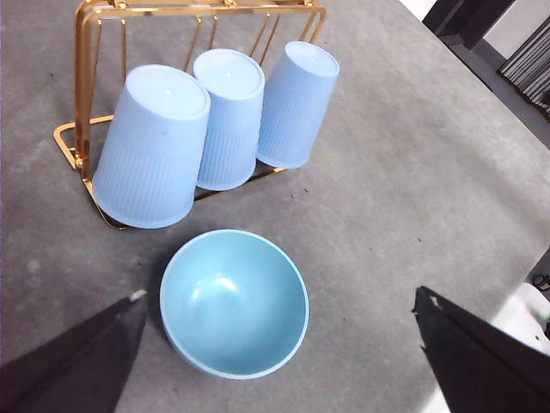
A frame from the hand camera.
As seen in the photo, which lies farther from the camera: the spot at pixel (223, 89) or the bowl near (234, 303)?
The bowl near (234, 303).
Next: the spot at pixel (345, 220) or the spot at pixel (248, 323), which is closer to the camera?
The spot at pixel (248, 323).
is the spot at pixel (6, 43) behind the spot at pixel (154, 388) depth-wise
Yes.
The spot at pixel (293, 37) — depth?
About 663 millimeters.
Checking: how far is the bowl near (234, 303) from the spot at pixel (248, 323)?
About 22 millimeters.
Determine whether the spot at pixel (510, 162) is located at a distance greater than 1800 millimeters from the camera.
No.
